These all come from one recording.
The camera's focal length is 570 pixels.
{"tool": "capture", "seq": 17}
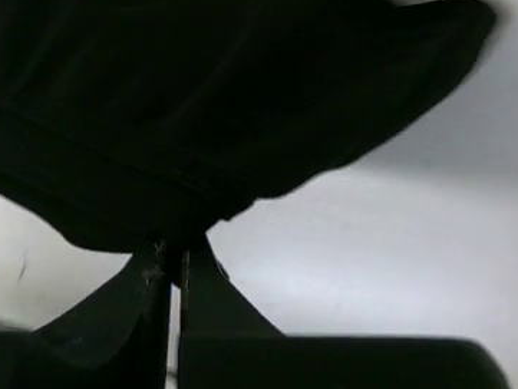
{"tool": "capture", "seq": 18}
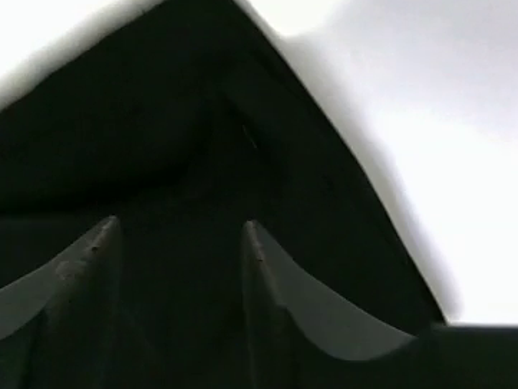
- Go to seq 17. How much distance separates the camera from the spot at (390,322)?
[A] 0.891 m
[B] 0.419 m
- [B] 0.419 m
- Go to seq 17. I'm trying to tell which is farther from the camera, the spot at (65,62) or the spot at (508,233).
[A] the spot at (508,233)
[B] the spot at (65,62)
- [A] the spot at (508,233)
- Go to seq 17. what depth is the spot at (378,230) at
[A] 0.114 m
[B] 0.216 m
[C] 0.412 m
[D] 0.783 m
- [C] 0.412 m
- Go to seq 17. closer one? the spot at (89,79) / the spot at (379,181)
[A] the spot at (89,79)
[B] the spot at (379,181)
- [A] the spot at (89,79)
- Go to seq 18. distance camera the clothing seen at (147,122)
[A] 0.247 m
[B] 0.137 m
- [A] 0.247 m
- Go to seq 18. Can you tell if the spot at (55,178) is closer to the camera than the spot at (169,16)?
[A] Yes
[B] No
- [B] No
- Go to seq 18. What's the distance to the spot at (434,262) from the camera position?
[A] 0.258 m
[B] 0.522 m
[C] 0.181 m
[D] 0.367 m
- [A] 0.258 m
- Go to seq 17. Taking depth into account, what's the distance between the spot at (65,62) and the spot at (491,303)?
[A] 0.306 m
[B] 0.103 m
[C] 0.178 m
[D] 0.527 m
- [A] 0.306 m
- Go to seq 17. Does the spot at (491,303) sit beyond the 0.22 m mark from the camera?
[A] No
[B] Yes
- [B] Yes
